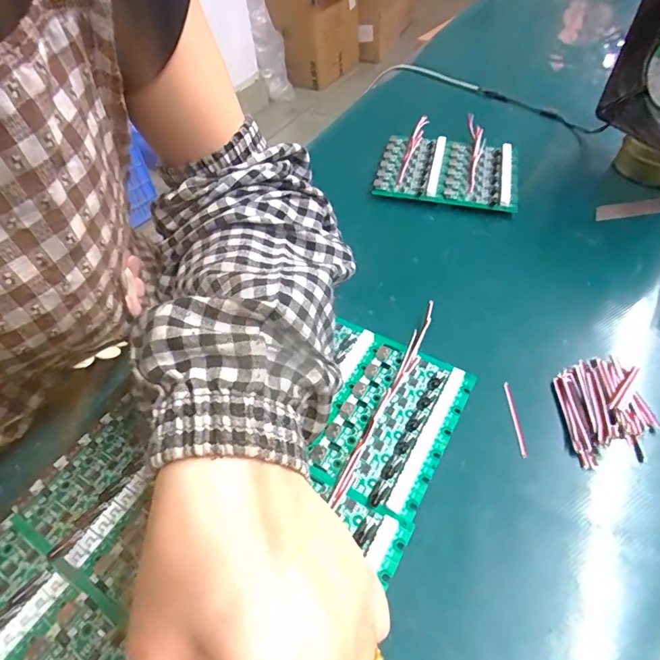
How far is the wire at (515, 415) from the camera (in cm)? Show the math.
Opposite edges: (505, 382), (525, 458)
True span ≈ 4.6 cm
Span in the image = sqrt((525 - 505)^2 + (458 - 382)^2) = 79 px
Focal length ≈ 440 px
Depth = focal length * true span / span in the image = 440 * 4.6 / 79 = 25.6 cm
